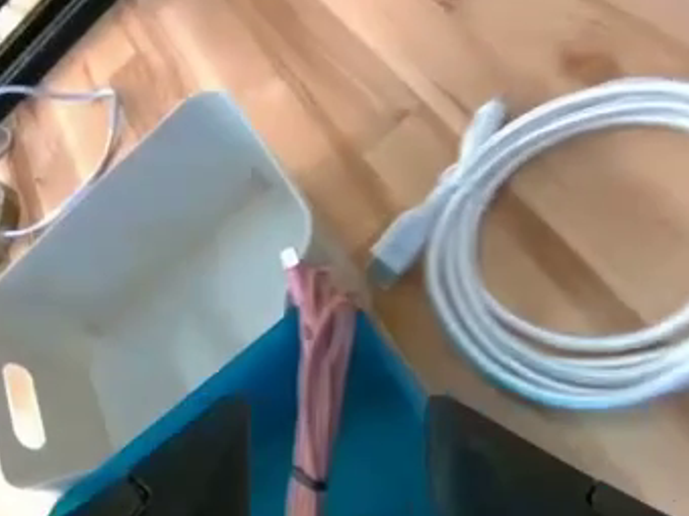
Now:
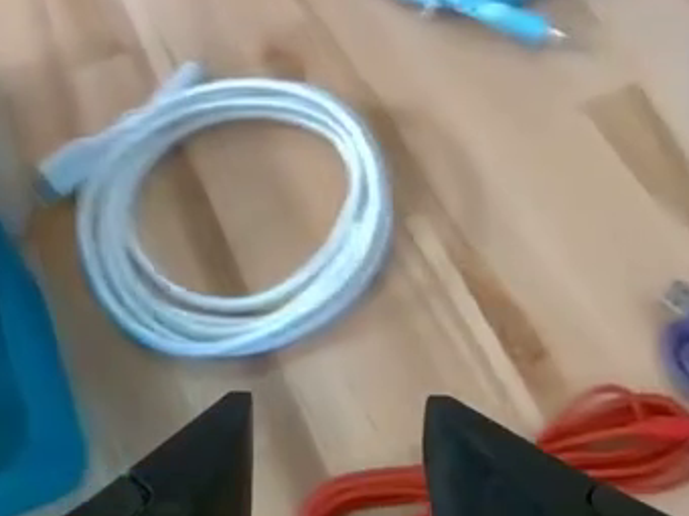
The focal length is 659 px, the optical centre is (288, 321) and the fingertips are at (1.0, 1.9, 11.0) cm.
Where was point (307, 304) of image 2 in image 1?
out of view
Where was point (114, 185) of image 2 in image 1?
[455, 248]
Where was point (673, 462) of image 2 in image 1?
out of view
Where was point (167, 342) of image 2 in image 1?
[573, 399]
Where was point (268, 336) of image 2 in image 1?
out of view
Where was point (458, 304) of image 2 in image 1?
out of view
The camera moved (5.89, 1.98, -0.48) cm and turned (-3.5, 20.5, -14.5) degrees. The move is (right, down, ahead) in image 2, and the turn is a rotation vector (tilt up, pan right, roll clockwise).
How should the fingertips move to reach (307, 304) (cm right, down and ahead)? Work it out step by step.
In image 1: out of view, so can't triangulate
Depth by eye ~ 28.2 cm
Right of the camera = (x - centre x) * depth / focal length = (307 - 288) * 28.2 / 659 = 0.8 cm
Down from the camera = (y - centre y) * depth / focal length = (304 - 321) * 28.2 / 659 = -0.7 cm
From the fingertips = (right, down, depth) - fingertips = (0.8, -0.7, 28.2) - (1.0, 1.9, 11.0) = (-0.2, -2.6, 17.2) cm
Between the fingers? no
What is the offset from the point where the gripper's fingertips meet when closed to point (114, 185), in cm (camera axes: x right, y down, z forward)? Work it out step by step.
In image 1: (455, 248)
Lens distortion: small
With the camera's turn undone = (455, 248) rotated by (3.5, -20.5, 14.5) degrees = (236, 223)
Disparity in x = 236 - 114 = 122 px
Pixels from centre = 236 - 288 = -52 px
Depth = (focal length * move right - pixels from centre * move ahead) / disparity = (659 * 5.89 - (-52) * (-0.48)) / 122 = (3881.51 - 24.96) / 122 = 3856.55 / 122 = 31.6 cm
Right of the camera = (x - centre x) * depth / focal length = (114 - 288) * 31.6 / 659 = -8.3 cm
Down from the camera = (y - centre y) * depth / focal length = (185 - 321) * 31.6 / 659 = -6.5 cm
From the fingertips = (right, down, depth) - fingertips = (-8.3, -6.5, 31.6) - (1.0, 1.9, 11.0) = (-9.3, -8.4, 20.6) cm
Between the fingers? no
